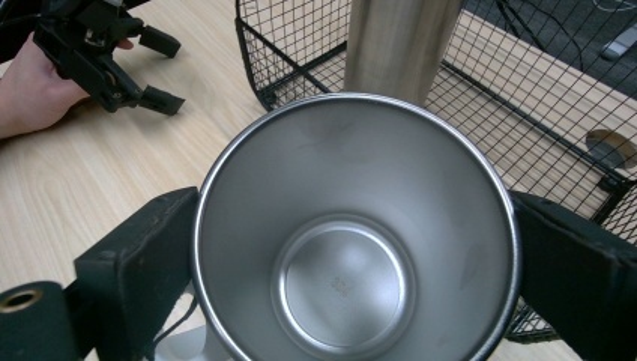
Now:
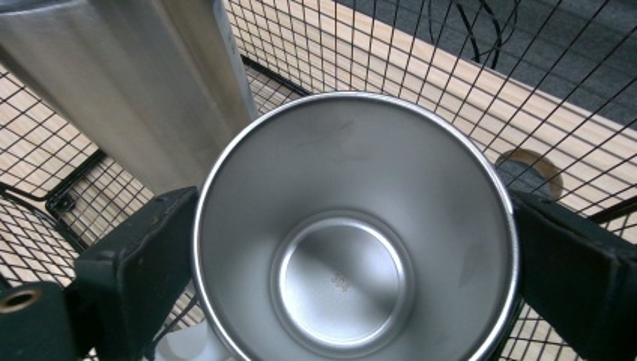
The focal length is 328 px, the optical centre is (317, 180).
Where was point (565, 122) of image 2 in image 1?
out of view
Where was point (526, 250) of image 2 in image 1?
on the gripper
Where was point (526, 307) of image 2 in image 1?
hidden
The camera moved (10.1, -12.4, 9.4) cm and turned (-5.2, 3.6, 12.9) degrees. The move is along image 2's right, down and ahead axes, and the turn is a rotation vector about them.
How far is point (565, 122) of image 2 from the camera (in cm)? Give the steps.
Same point in image 1: out of view, so can't triangulate
Estimated depth ~ 26.4 cm
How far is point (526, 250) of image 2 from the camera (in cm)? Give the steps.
Same point in image 1: it moves with the camera, so can't triangulate
Estimated depth ~ 8.0 cm
